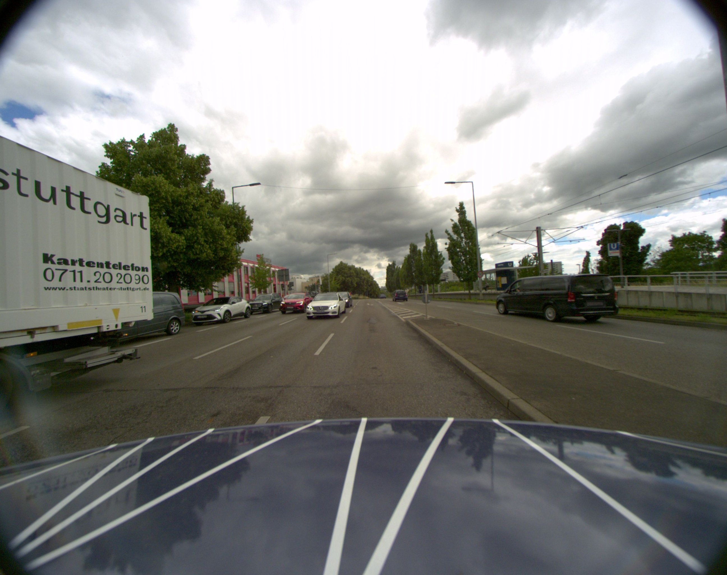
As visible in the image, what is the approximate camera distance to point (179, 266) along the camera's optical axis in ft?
46.3

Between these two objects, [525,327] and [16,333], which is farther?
[525,327]

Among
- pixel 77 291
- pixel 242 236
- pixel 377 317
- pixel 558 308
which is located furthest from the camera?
pixel 242 236

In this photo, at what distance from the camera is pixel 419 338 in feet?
27.2

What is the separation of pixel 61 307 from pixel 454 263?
87.2 feet

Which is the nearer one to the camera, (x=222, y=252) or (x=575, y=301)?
(x=575, y=301)

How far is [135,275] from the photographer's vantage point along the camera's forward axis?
5057 millimetres

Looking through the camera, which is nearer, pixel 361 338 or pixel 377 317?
pixel 361 338

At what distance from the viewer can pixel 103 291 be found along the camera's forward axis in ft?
14.7

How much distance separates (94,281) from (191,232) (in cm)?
1131

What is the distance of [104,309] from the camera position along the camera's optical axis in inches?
177

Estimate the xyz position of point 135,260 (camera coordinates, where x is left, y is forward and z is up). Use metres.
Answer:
(4.62, 5.15, 0.61)

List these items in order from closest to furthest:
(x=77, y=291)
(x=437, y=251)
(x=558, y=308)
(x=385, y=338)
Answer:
(x=77, y=291), (x=385, y=338), (x=558, y=308), (x=437, y=251)

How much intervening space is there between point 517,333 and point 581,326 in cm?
228

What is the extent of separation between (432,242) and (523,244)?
1280cm

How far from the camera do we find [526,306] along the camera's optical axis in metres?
11.4

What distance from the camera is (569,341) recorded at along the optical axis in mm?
7281

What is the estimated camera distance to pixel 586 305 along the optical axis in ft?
28.1

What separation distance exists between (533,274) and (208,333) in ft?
161

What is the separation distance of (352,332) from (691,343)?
31.2 feet

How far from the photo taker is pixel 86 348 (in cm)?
488

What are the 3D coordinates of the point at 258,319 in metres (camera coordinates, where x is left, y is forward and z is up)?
(6.89, 16.47, -1.87)

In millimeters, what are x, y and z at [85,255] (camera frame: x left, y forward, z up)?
(4625, 4233, 575)
